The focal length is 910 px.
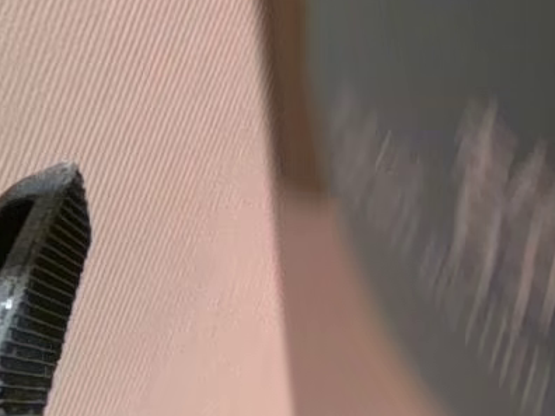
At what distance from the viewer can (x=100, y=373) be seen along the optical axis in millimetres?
231

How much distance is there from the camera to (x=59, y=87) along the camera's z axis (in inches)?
7.44

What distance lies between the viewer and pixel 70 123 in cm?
19.4

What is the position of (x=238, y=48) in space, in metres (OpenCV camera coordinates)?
(-0.009, -0.036, 0.211)

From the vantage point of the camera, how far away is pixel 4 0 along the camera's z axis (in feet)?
0.571

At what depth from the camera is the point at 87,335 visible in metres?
0.223

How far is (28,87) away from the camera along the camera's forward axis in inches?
7.29

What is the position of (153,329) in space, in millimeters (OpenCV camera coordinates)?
(-32, 31, 235)

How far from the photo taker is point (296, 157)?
238 mm

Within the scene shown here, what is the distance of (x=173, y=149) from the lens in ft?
0.700

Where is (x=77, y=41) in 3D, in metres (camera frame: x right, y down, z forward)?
(-0.040, -0.033, 0.187)

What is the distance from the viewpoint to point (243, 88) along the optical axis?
0.217 m
